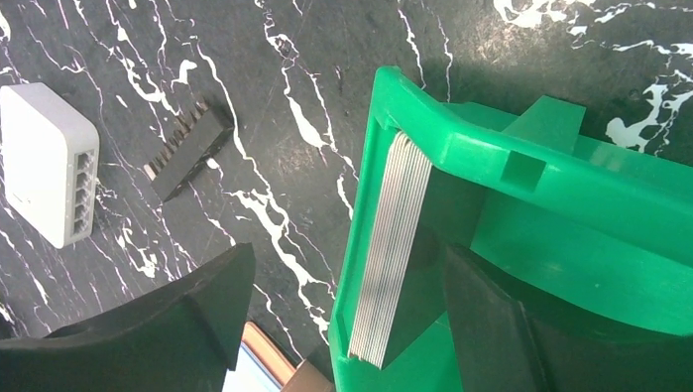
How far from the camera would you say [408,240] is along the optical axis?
0.125 meters

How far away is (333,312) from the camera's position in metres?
0.161

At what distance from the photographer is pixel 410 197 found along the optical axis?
11.9cm

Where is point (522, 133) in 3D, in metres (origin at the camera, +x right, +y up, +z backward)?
(0.042, 0.015, -0.102)

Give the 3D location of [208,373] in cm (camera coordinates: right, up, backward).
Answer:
(-3.3, -4.2, -10.2)

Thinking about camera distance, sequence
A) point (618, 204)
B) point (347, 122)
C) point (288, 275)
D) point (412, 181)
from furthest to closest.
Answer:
point (288, 275), point (347, 122), point (412, 181), point (618, 204)

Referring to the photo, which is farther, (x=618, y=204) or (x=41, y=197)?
(x=41, y=197)

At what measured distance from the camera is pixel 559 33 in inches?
5.45

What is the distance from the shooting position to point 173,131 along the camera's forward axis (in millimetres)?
246

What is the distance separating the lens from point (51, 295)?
40.6 cm

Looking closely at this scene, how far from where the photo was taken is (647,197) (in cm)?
7.6

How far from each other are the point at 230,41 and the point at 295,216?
0.091m

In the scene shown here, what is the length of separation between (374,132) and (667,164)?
92 millimetres

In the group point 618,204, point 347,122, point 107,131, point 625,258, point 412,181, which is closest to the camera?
point 618,204

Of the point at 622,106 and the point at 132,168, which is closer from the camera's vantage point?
the point at 622,106

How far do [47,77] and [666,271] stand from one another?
36.0 cm

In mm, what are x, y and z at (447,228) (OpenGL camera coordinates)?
(33, -11, -141)

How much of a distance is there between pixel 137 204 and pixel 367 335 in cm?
20.8

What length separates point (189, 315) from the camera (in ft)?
0.300

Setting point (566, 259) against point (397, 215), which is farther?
point (566, 259)

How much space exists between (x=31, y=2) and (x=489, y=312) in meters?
0.325

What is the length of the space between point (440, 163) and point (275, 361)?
8.40 inches

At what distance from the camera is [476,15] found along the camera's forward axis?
0.149 metres
